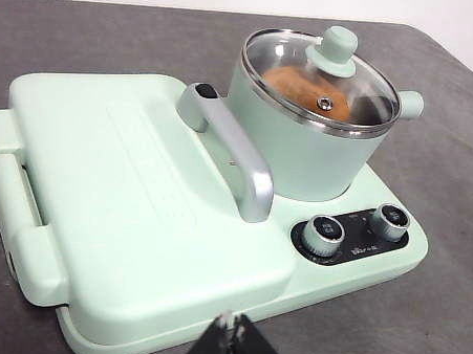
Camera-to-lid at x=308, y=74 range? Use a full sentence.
The distance from the camera to the lid at x=308, y=74 is 43.4cm.
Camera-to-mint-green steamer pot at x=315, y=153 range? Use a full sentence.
The distance from the camera to the mint-green steamer pot at x=315, y=153 is 40.6cm.
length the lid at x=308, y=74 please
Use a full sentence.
The object referred to as the lid at x=308, y=74 is roughly 15.4cm long.
